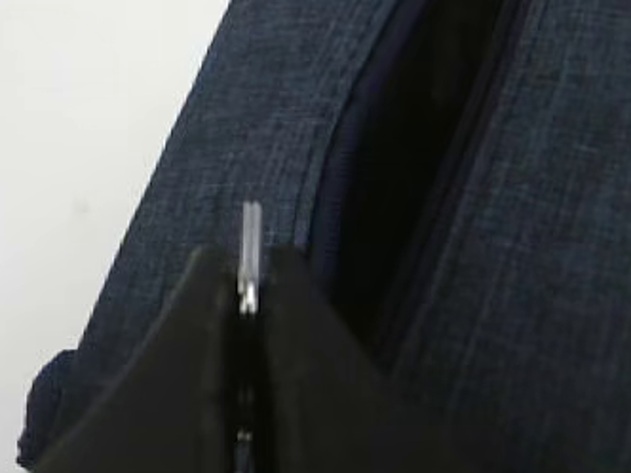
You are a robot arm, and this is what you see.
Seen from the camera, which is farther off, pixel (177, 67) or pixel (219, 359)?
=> Pixel (177, 67).
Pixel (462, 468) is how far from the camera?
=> 0.076 meters.
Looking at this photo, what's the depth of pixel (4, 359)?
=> 0.429 meters.
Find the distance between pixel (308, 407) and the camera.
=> 0.084 meters.
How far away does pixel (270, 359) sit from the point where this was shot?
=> 0.093 meters.
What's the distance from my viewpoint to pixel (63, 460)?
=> 0.075 meters.
